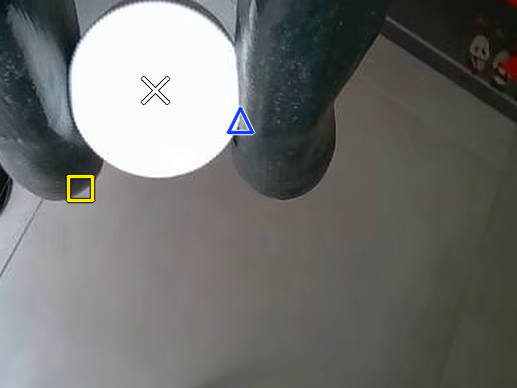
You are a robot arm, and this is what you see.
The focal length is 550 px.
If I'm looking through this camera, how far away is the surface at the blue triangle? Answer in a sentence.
The distance from the camera to the surface at the blue triangle is 78 millimetres.

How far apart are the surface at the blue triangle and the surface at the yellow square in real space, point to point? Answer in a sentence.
The vector from the surface at the blue triangle to the surface at the yellow square has a length of 37 millimetres.

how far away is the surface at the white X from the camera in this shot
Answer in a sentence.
The distance between the lens and the surface at the white X is 78 millimetres.

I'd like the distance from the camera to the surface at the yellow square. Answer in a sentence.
In camera coordinates, the surface at the yellow square has a depth of 97 millimetres.

